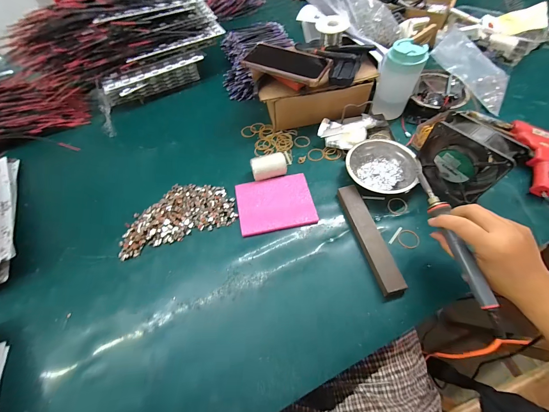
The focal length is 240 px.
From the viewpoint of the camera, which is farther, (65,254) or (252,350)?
(65,254)

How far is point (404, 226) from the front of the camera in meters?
0.412

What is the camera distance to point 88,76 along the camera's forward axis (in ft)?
1.795

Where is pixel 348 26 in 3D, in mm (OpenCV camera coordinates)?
(151, -364, 488)

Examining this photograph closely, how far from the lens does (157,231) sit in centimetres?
42.3

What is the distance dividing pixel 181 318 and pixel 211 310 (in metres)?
0.047

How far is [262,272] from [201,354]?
0.140 metres

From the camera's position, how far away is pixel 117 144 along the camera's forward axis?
0.552 m

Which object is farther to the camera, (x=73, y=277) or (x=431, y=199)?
(x=73, y=277)

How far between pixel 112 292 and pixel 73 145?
0.393 metres

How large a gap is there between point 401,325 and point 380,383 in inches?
4.17

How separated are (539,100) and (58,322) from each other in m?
1.050

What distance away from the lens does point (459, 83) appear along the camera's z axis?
53.2cm

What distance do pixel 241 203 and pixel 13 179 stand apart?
0.493 metres

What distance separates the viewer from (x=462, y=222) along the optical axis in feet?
0.967

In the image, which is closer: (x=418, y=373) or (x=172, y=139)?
(x=418, y=373)

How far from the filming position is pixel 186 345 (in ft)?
1.127

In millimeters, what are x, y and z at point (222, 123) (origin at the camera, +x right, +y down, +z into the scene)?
(-128, -202, 591)

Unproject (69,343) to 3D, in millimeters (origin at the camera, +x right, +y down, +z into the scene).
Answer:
(-299, 201, 350)

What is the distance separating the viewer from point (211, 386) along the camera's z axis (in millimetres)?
312

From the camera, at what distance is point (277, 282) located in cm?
37.9

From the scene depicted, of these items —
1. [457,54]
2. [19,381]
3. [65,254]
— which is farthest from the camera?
[457,54]

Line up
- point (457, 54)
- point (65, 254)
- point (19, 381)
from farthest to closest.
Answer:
point (457, 54)
point (65, 254)
point (19, 381)
